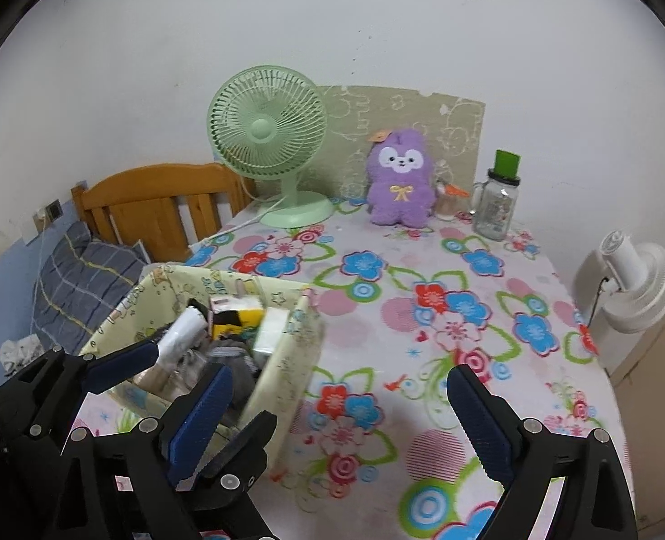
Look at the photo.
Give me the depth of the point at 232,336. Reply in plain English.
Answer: Estimated at 0.236 m.
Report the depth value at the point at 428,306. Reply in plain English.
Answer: Depth: 0.367 m.
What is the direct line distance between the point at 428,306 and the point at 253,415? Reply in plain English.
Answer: Roughly 0.284 m.
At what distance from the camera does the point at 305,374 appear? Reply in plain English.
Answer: That's 0.249 m.
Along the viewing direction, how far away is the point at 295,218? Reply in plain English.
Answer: Somewhere near 0.570 m.
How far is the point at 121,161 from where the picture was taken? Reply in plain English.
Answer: 0.740 m.
